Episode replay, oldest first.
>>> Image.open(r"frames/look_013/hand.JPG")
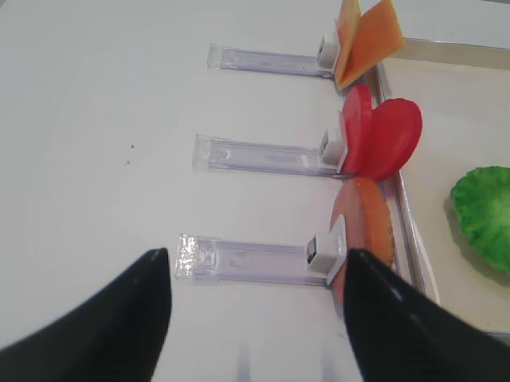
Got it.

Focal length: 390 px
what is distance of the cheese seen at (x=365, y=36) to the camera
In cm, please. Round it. 45
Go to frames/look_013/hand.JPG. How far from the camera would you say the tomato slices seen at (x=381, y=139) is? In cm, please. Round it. 35
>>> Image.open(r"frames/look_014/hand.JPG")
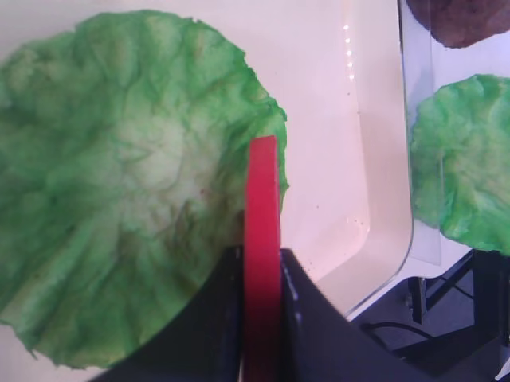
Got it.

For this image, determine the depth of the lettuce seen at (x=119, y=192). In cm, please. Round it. 13
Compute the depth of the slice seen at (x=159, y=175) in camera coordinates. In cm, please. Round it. 14
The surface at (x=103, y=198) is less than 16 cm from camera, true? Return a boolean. true
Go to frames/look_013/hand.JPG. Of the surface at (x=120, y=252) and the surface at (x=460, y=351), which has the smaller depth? surface at (x=460, y=351)
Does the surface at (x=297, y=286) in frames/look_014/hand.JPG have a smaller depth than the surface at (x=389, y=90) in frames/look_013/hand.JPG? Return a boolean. true
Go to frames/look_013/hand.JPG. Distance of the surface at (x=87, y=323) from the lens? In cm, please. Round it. 8
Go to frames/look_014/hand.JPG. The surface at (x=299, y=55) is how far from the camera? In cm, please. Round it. 20
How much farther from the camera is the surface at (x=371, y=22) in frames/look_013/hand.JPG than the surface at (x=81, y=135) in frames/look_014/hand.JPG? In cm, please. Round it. 33
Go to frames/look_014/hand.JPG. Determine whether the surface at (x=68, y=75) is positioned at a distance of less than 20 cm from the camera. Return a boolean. true
